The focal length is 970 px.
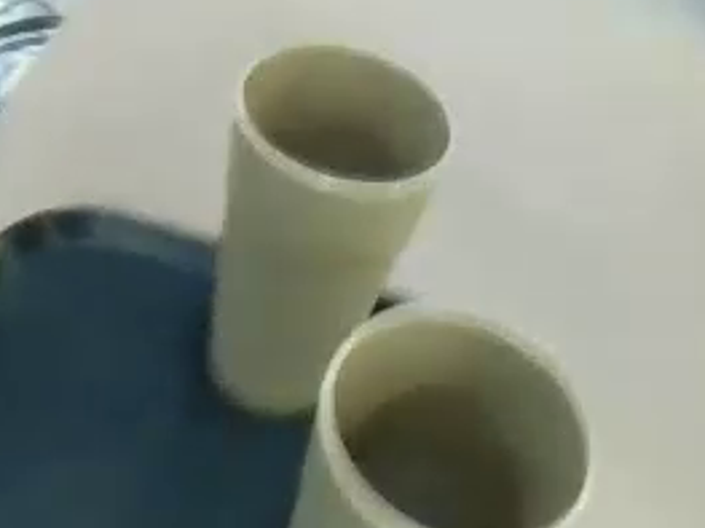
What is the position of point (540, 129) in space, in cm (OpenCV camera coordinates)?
(12.8, -9.4, 65.9)

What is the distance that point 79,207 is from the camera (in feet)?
1.700

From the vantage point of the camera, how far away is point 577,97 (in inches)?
27.48

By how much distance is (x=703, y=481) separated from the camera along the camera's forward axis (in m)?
0.496

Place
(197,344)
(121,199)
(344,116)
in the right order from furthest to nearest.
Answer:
(121,199) > (197,344) > (344,116)

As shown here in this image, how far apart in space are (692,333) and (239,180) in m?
0.332

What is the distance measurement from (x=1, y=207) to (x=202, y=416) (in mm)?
169

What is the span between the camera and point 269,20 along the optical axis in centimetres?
67.0

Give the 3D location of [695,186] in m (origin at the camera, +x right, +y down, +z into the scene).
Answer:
(0.244, -0.059, 0.666)

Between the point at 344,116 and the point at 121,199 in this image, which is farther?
the point at 121,199

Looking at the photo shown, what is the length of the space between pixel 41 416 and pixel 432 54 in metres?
0.395

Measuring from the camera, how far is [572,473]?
0.286 m

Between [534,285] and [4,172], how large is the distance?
12.22 inches

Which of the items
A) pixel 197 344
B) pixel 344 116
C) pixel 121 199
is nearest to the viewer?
pixel 344 116

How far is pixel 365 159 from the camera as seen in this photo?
0.415 metres

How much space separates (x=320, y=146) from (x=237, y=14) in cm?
28.9

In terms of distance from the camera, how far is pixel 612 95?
71.3cm

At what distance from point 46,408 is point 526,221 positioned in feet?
1.022

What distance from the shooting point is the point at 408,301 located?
52.8 cm

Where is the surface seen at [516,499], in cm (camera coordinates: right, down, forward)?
(5.5, 7.9, 31.8)

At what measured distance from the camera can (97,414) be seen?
1.425 feet
